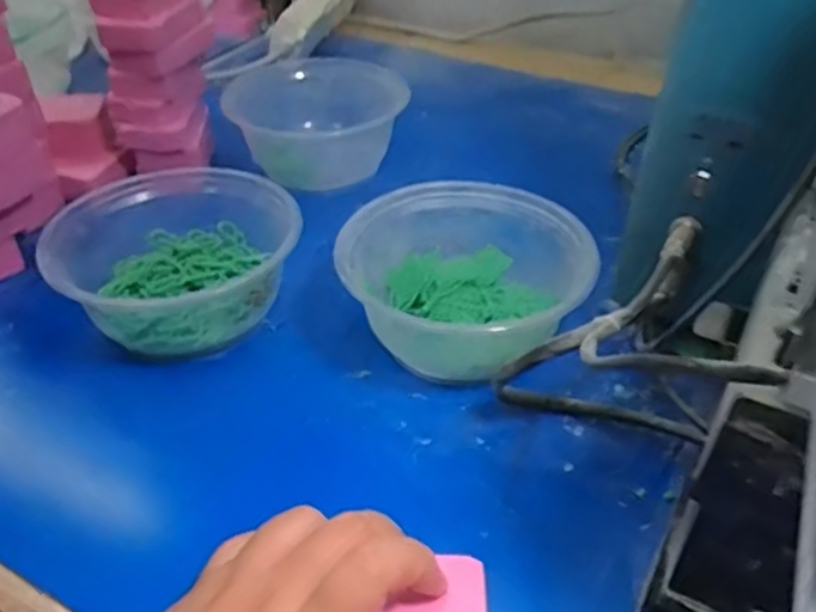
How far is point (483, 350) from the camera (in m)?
0.38
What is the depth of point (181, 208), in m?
0.40
